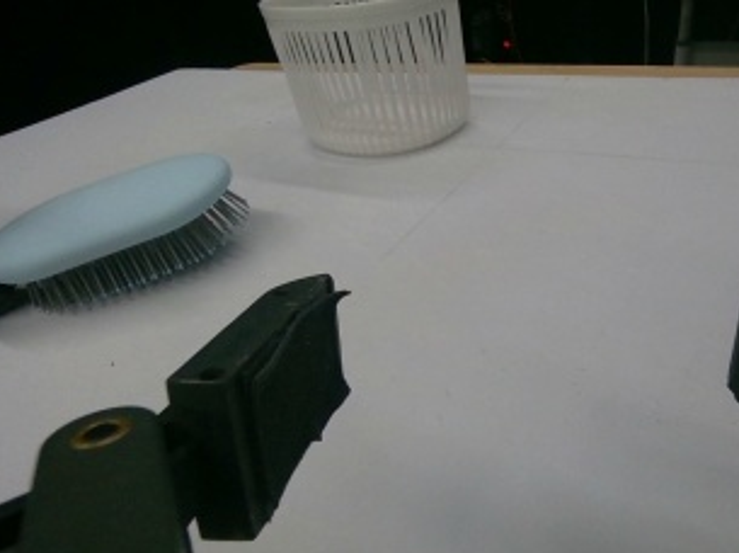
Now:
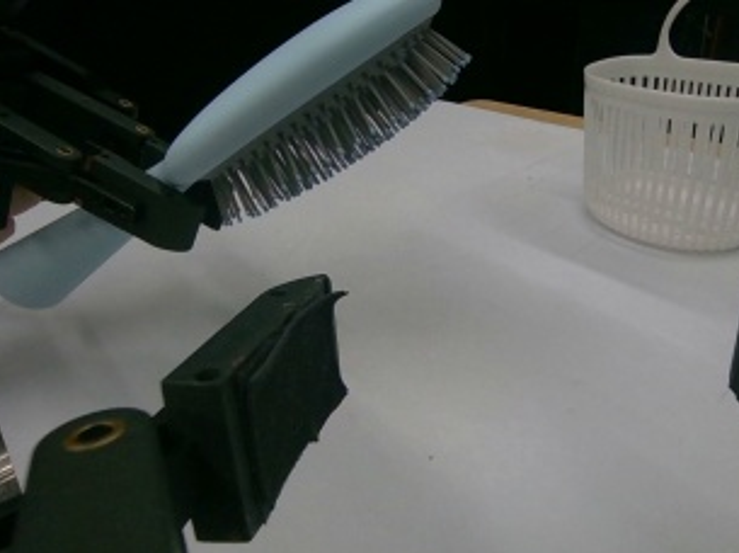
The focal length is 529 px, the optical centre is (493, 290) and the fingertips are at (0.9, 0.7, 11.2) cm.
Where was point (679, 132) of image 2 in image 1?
[358, 43]
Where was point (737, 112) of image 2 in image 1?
[398, 10]
